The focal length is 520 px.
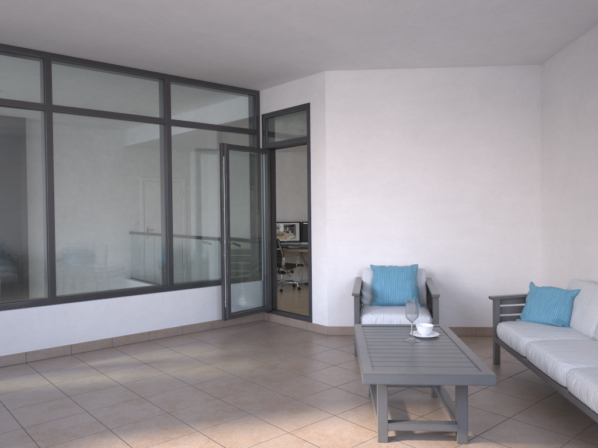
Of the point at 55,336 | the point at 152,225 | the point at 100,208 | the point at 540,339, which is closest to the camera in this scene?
the point at 540,339

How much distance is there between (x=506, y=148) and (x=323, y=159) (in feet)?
6.41

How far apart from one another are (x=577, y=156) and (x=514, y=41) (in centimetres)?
120

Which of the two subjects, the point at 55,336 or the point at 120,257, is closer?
the point at 55,336

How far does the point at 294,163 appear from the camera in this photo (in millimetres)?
10536

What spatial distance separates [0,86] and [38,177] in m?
0.86

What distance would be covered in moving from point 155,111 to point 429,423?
4240 mm

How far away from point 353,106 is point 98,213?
2.90 m

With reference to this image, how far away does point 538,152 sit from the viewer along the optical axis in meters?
5.51

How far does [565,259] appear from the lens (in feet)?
16.3

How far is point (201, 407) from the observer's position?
361 centimetres

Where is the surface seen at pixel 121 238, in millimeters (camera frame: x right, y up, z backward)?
(-1851, -156, -5409)

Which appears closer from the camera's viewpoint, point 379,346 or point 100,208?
point 379,346

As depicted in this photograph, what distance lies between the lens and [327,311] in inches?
225

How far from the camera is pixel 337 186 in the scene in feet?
18.6

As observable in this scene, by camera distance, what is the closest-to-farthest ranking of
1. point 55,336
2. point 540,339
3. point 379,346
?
1. point 379,346
2. point 540,339
3. point 55,336

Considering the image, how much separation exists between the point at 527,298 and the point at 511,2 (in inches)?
94.6

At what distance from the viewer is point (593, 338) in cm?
386

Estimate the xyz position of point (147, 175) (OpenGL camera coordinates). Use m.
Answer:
(-1.64, 0.53, -5.59)

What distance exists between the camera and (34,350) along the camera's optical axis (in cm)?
481

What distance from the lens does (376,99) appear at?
18.4 ft

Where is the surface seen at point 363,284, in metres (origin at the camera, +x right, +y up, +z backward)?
(0.67, -0.64, -5.41)

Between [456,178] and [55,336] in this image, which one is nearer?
[55,336]
